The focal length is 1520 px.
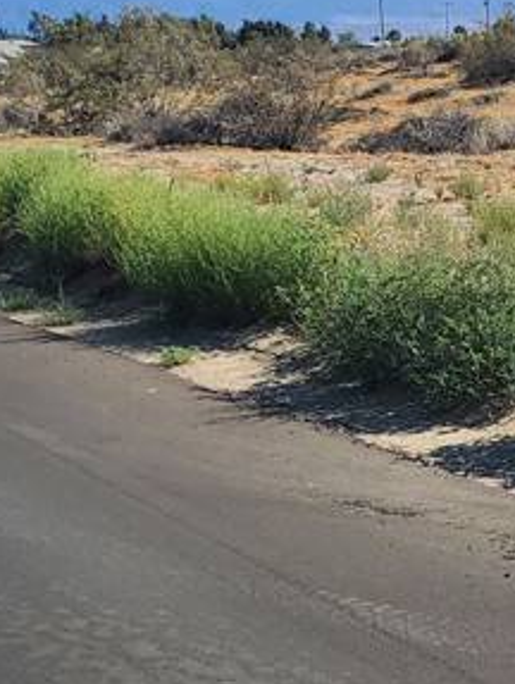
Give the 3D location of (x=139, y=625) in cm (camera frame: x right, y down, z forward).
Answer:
(-47, 114, 617)

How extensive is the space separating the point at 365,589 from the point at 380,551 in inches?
23.3

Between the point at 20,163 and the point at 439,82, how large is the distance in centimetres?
2725

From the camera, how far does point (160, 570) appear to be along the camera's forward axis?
6875 mm

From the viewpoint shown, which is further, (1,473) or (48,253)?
(48,253)

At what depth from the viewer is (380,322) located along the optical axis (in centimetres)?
1079

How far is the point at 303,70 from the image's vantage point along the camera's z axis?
3551 cm

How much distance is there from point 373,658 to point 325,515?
206 centimetres

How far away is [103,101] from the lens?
39.1m

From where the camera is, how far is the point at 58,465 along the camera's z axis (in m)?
8.98

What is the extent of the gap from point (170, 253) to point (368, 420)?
4.71 m

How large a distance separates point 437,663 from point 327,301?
615 cm

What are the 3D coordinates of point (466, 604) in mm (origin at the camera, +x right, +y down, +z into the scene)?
(863, 1085, 6273)

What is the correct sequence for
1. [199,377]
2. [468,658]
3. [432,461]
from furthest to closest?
[199,377] > [432,461] > [468,658]

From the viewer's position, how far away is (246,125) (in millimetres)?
33950

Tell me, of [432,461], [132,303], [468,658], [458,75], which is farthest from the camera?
[458,75]

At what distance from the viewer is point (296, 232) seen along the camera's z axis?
13418 mm

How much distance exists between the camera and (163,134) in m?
34.6

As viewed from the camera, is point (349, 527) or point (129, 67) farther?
point (129, 67)

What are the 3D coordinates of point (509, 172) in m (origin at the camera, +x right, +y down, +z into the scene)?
(4.15, -2.80, 24.85)

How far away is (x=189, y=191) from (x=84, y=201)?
1192 millimetres

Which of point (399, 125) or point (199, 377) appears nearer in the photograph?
point (199, 377)

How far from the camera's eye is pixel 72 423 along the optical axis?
1020 centimetres
